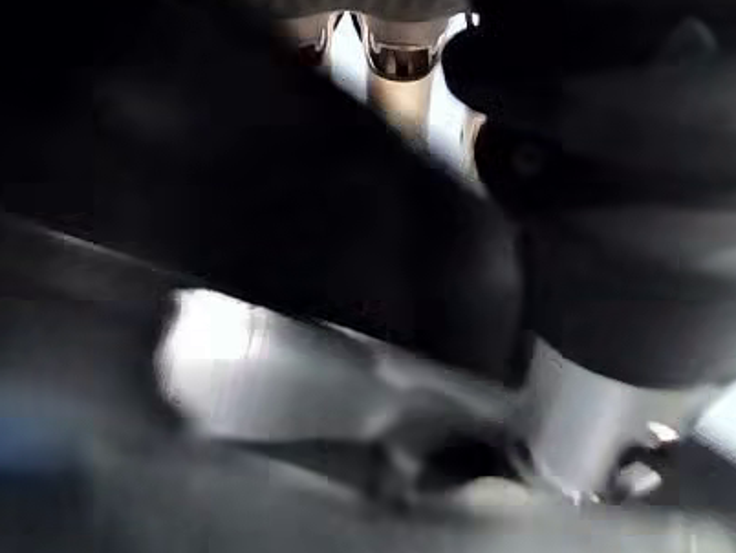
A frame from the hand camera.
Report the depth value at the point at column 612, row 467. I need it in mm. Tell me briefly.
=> Somewhere near 90mm.
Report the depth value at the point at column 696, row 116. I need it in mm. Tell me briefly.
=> Somewhere near 52mm.
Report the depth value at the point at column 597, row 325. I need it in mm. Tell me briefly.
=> Somewhere near 75mm.
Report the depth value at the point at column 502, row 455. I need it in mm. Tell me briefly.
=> Somewhere near 123mm.
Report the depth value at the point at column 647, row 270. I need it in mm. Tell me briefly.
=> Somewhere near 65mm.
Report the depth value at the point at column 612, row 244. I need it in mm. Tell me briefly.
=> Somewhere near 64mm.
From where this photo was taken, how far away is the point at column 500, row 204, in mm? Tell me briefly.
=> 77mm from the camera.
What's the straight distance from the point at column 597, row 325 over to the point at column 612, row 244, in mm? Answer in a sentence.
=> It's about 15mm.
